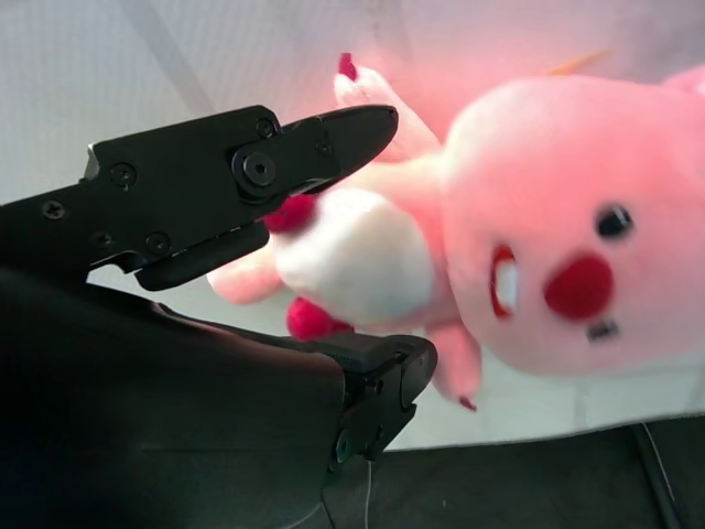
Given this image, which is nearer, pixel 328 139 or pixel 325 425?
pixel 325 425

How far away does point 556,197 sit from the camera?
0.435 feet

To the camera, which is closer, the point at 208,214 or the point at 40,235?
the point at 40,235

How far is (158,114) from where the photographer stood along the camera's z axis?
197mm

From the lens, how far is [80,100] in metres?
0.19

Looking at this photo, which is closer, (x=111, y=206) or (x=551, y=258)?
(x=111, y=206)

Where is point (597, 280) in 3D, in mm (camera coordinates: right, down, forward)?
(76, 4, 136)

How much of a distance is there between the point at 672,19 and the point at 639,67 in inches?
0.72

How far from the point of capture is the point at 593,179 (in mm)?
130

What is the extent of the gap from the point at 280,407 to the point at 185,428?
17mm

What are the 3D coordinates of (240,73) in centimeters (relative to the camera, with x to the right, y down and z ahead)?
(-4.8, -8.2, 18.2)

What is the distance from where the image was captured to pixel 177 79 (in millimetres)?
185

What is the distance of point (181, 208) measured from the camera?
78 millimetres

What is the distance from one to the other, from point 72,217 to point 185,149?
2.2 centimetres

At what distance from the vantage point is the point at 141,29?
170 mm

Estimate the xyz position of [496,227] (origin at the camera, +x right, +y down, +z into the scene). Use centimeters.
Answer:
(4.5, -1.3, 14.0)

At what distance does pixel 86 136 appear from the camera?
206 millimetres

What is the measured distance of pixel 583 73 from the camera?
17.7cm

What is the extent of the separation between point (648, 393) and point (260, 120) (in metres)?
0.42

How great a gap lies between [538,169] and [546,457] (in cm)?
85.5

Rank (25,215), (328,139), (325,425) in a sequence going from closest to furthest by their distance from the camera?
(25,215)
(325,425)
(328,139)

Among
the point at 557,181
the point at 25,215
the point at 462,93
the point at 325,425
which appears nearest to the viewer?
the point at 25,215
